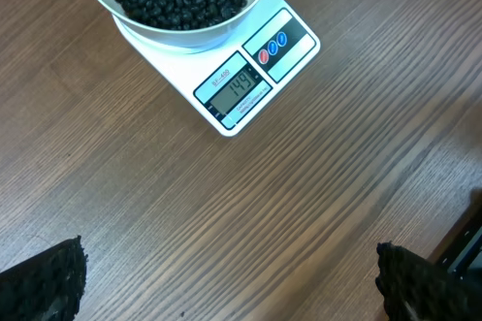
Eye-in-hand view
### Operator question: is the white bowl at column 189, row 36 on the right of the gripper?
No.

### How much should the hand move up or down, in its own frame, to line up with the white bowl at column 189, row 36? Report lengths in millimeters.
41 up

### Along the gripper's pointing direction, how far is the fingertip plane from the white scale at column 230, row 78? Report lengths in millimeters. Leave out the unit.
255

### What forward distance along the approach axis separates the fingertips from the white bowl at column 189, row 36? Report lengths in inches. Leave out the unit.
7.8

